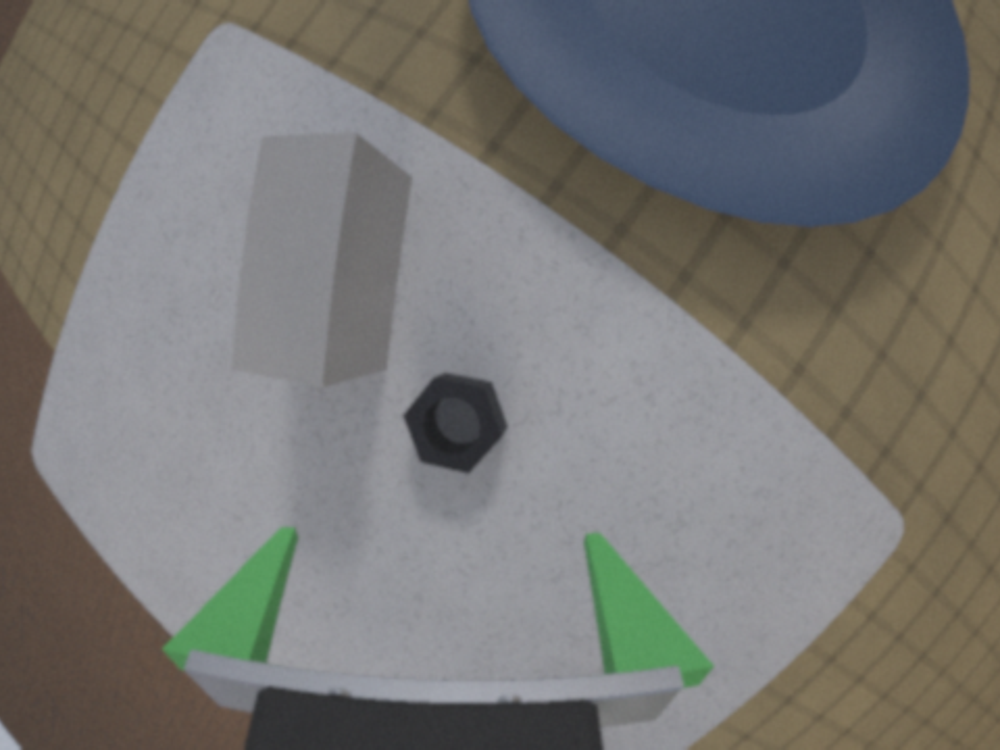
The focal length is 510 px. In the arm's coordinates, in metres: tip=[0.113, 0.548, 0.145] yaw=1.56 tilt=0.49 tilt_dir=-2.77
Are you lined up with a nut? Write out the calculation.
Nut: pixel (432, 434)
Spot straight below the gripper: (480, 473)
Offset right in the picture ≈ -0.017 m
Offset up in the picture ≈ 0.018 m
Picture right, in the arm's axes = (cos(yaw), sin(yaw)) = (cos(1.56), sin(1.56)) = (0.011, 1.000)
Picture up, in the arm's axes = (-sin(yaw), cos(yaw)) = (-1.000, 0.011)
Move = offset right × picture right + offset up × picture up = -0.017 × (0.011, 1.000) + 0.018 × (-1.000, 0.011) = (-0.018, -0.017) m
New position = tip + move = (0.113, 0.548) + (-0.018, -0.017) = (0.095, 0.531) m
Length of the move = √((-0.018)² + (-0.017)²) = 0.025 m
Lined up (within 0.02 m)? 0.025 ≥ 0.02, so no
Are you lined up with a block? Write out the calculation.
Block: pixel (319, 259)
Spot straight below the gripper: (480, 473)
Offset right in the picture ≈ -0.039 m
Offset up in the picture ≈ 0.079 m
Picture right, in the arm's axes = (cos(yaw), sin(yaw)) = (cos(1.56), sin(1.56)) = (0.011, 1.000)
Picture up, in the arm's axes = (-sin(yaw), cos(yaw)) = (-1.000, 0.011)
Move = offset right × picture right + offset up × picture up = -0.039 × (0.011, 1.000) + 0.079 × (-1.000, 0.011) = (-0.079, -0.038) m
New position = tip + move = (0.113, 0.548) + (-0.079, -0.038) = (0.034, 0.510) m
Length of the move = √((-0.079)² + (-0.038)²) = 0.088 m
Lined up (within 0.02 m)? 0.088 ≥ 0.02, so no
